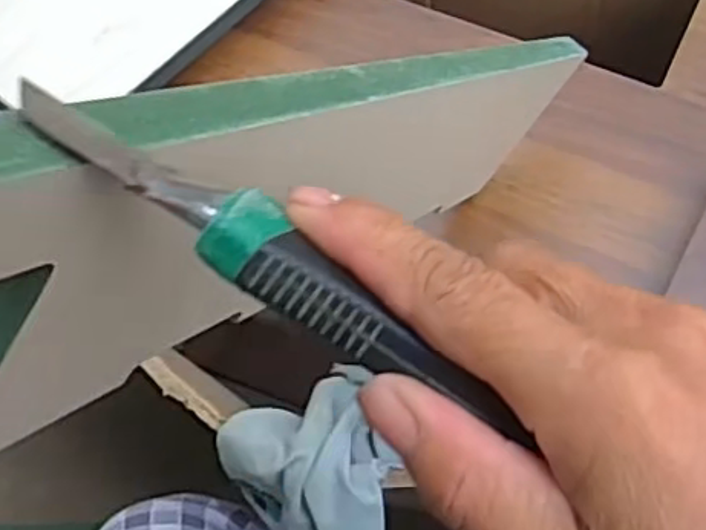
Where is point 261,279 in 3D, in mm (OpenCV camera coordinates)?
(-16, 2, 178)

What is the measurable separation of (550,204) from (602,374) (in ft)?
1.353

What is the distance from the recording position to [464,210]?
0.577m

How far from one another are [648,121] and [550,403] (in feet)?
1.547

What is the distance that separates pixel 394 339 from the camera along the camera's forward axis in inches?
7.01

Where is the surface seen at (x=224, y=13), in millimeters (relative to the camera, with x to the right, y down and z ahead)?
(-85, -178, 628)

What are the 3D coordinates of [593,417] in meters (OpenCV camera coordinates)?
(0.043, 0.027, 0.152)

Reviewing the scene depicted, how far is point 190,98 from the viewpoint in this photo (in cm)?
21.8

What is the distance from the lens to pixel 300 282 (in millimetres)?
177

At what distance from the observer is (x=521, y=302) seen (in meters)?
0.166

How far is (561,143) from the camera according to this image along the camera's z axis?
1.928 ft

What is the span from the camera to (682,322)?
0.164 metres

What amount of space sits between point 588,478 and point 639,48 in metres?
0.675

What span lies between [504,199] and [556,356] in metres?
0.419

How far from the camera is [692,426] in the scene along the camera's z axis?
15.0 cm

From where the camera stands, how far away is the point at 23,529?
110.2cm
